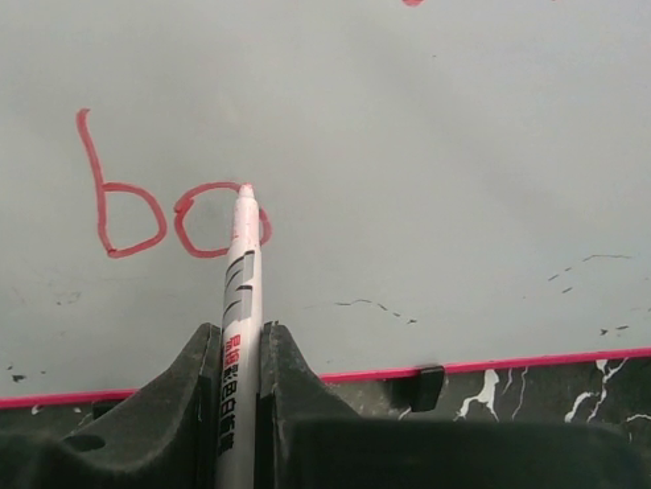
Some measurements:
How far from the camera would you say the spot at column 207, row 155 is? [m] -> 0.198
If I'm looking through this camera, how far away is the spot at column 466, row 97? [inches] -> 8.0
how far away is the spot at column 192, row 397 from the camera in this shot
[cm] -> 9.2
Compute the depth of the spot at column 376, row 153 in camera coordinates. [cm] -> 21.1
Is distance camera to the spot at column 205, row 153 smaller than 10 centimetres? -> no
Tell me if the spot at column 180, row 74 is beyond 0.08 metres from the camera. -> yes
